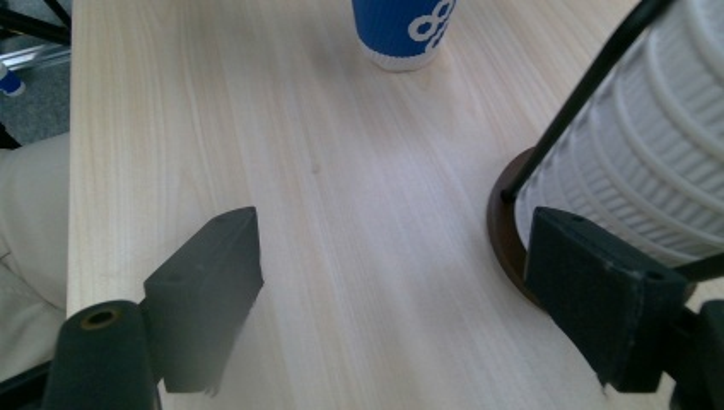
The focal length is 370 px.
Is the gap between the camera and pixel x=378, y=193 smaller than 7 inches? no
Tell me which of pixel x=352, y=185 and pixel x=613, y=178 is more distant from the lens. pixel x=352, y=185
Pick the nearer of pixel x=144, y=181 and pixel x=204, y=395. pixel x=204, y=395
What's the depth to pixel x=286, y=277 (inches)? ~7.9 inches
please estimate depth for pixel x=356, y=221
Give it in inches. ~8.4 inches
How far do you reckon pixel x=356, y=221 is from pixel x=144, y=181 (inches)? ~5.3 inches
